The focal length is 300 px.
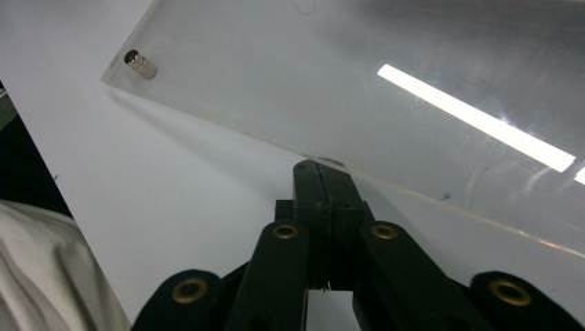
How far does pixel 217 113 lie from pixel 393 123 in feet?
0.253

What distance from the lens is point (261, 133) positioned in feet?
0.427

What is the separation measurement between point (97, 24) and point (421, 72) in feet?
0.577

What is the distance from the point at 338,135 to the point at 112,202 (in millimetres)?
103

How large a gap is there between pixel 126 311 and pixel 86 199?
5.4 cm

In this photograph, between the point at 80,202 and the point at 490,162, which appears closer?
the point at 490,162

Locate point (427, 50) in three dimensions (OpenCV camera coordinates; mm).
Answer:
(58, -50, 129)

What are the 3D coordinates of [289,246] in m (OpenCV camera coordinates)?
(-0.001, 0.018, 0.066)

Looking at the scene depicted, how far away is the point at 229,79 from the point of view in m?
0.141

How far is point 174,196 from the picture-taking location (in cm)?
12.8

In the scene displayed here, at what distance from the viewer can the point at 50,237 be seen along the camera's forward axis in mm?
188

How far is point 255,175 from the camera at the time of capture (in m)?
0.124

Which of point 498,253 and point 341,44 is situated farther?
point 341,44

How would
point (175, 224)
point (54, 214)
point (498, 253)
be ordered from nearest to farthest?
point (498, 253) < point (175, 224) < point (54, 214)

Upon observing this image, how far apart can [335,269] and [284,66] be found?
0.096 m

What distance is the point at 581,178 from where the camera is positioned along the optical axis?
0.340 ft

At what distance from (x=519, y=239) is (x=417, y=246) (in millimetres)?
62

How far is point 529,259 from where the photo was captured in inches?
3.89

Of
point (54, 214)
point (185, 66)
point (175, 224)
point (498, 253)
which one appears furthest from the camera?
point (54, 214)

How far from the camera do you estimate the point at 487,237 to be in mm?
103

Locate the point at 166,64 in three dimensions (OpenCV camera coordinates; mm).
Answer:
(-64, -51, 151)

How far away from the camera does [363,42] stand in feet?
0.445

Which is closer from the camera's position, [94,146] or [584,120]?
[584,120]
